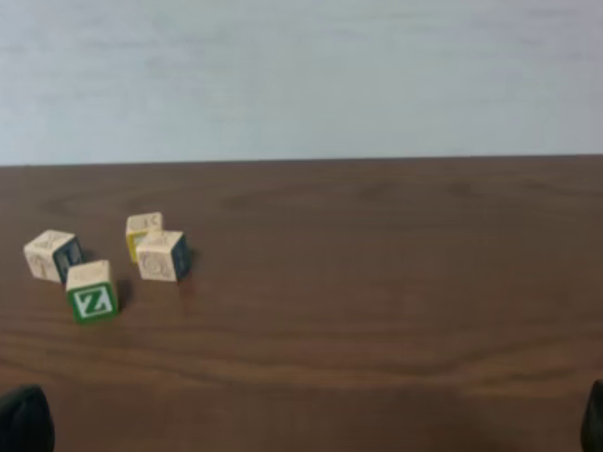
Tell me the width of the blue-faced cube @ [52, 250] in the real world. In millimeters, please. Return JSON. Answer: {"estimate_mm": 41}
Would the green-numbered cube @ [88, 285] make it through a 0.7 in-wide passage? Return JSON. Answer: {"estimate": false}
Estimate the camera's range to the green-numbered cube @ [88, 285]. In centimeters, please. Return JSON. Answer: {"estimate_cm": 37.3}
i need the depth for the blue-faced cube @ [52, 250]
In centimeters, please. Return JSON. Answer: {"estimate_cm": 41.7}
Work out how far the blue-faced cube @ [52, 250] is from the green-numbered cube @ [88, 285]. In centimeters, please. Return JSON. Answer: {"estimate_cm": 6.8}
